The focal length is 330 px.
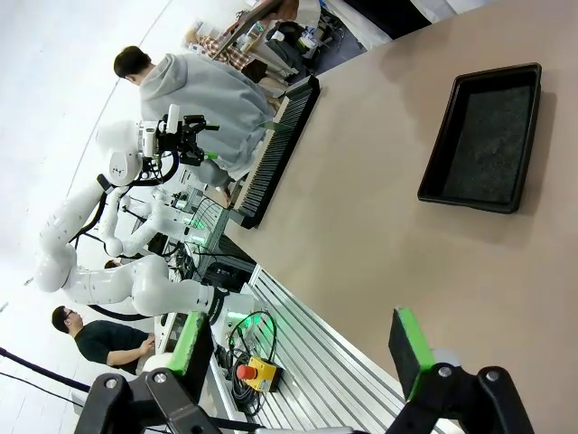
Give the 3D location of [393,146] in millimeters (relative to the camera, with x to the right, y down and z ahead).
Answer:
(169, -128, 504)

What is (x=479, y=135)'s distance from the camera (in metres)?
0.34

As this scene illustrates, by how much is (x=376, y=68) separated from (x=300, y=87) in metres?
0.33

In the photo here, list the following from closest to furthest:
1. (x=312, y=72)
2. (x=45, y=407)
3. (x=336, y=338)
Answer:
(x=336, y=338) < (x=45, y=407) < (x=312, y=72)

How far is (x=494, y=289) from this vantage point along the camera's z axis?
0.27m

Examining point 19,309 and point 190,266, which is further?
point 19,309

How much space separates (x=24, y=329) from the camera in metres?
2.75

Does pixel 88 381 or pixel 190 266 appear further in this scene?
pixel 88 381

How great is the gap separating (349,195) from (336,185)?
0.06 metres

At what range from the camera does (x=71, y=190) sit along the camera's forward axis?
169.40 inches

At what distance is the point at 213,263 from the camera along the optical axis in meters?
2.25

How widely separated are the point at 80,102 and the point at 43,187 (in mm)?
1460

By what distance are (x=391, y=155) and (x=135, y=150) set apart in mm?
636

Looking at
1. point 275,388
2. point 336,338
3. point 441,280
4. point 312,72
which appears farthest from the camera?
point 312,72

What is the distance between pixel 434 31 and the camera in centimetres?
50.2

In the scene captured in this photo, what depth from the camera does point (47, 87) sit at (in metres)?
3.68

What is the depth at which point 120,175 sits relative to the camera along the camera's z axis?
0.76 meters

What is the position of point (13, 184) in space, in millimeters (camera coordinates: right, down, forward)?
(-4433, -625, 3798)

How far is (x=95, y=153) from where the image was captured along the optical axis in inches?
169.68

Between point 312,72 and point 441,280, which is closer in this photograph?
point 441,280

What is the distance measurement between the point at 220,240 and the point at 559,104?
200.6 centimetres

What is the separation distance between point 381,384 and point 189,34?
17.229 ft

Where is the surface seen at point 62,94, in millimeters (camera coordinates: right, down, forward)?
(-3494, -1988, 3831)
